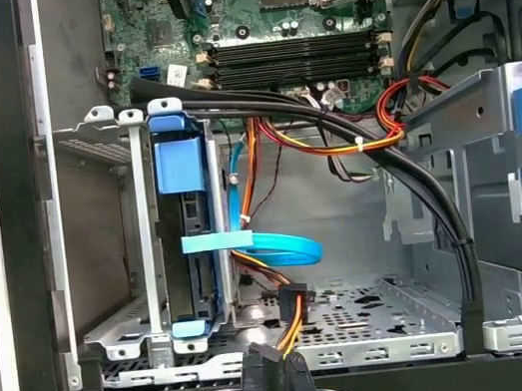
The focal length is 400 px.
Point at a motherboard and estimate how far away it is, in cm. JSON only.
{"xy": [198, 30], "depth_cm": 34.2}
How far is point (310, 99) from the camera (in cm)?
30.3
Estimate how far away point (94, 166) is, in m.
0.303
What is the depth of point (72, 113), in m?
0.278
